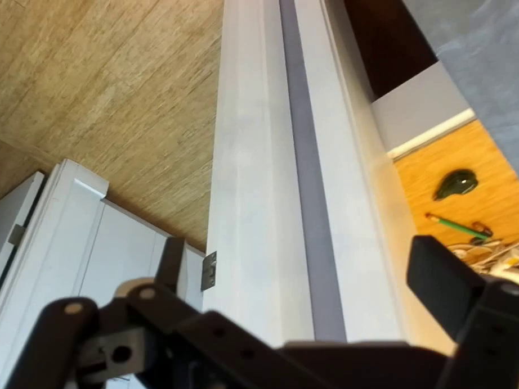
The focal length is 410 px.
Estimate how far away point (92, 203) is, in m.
1.942
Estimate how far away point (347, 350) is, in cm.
9.5
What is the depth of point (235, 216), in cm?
62.6
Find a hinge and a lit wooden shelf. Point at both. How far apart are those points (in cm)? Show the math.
Hinge: at (208, 271), depth: about 61.1 cm
Lit wooden shelf: at (425, 180), depth: about 72.3 cm
Difference in the image plane: about 40.3 cm
Depth difference = 72.3 - 61.1 = 11.2 cm
Distance = sqrt(difference in the image plane^2 + depth difference^2) = sqrt(40.3^2 + 11.2^2) = 41.8 cm
